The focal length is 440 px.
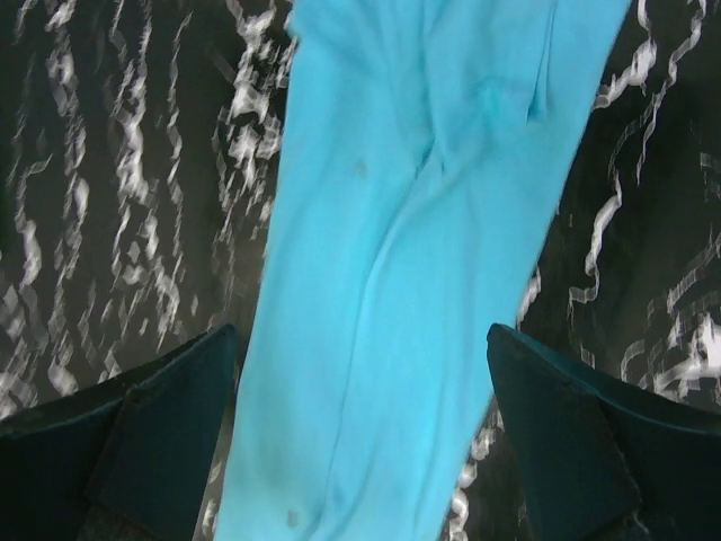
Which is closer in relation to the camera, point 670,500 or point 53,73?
point 670,500

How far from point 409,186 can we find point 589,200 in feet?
0.39

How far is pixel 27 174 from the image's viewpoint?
37.8 cm

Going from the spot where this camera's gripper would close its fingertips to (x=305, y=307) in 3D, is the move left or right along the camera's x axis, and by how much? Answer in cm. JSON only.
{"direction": "left", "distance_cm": 4.4}

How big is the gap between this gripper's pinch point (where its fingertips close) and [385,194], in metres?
0.18

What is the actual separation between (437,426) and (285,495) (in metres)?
0.16

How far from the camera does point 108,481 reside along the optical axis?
7.6cm

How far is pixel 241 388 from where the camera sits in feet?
1.24

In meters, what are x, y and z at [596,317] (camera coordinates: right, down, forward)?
(0.162, 0.029, 0.306)

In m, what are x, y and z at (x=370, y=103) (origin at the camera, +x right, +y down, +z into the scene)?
(0.003, -0.116, 0.296)

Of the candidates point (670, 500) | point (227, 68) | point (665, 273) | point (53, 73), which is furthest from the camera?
point (53, 73)

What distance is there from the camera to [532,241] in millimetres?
292

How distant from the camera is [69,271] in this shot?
1.293ft

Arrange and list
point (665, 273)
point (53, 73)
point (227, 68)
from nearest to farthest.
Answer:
1. point (665, 273)
2. point (227, 68)
3. point (53, 73)

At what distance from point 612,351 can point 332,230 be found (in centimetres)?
21.7

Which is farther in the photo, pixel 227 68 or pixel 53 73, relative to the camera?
pixel 53 73

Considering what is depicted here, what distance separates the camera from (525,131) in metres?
0.28

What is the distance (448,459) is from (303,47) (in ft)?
1.07

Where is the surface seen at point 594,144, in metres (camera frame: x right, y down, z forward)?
(0.146, -0.083, 0.279)

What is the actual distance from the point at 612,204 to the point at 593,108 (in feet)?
0.20

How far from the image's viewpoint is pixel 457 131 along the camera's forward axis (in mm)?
287

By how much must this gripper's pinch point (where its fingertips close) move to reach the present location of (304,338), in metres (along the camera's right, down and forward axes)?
(-0.046, 0.031, 0.200)

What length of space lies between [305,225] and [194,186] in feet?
0.32

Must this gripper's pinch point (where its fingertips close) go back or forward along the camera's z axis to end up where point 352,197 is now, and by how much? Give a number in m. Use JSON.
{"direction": "forward", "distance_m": 0.165}

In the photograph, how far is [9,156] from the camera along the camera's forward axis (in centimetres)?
37.7

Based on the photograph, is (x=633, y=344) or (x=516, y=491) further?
(x=516, y=491)

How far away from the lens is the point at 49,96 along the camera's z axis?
354mm
